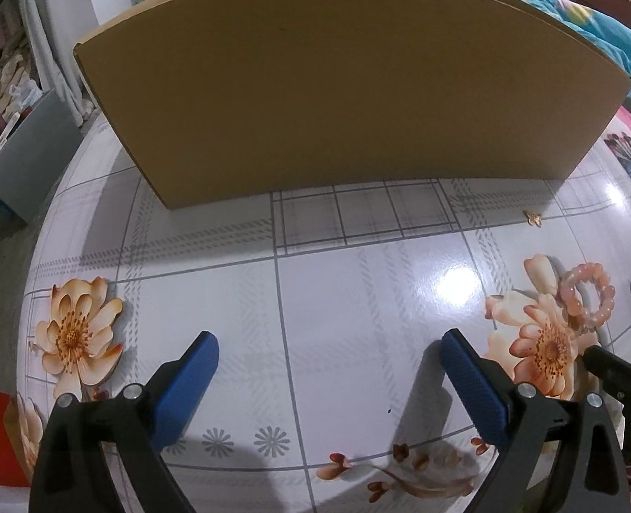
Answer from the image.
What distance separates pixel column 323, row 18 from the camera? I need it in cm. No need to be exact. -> In camera coordinates, pixel column 323, row 18 has a depth of 7 cm.
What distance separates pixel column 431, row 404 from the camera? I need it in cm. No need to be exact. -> In camera coordinates, pixel column 431, row 404 has a depth of 10 cm.
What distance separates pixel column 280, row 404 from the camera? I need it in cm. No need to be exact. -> In camera coordinates, pixel column 280, row 404 has a depth of 10 cm.
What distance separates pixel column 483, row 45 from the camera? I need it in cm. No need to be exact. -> In camera coordinates, pixel column 483, row 45 has a depth of 7 cm.
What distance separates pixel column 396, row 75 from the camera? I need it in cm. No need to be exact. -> In camera coordinates, pixel column 396, row 75 has a depth of 9 cm.
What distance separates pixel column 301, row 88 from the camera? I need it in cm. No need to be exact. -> In camera coordinates, pixel column 301, row 88 has a depth of 9 cm.
